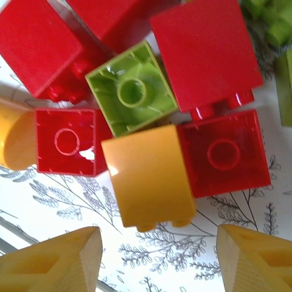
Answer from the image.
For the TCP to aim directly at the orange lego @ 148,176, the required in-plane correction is 0 cm left and 2 cm up.
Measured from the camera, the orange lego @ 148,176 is 10 cm away.
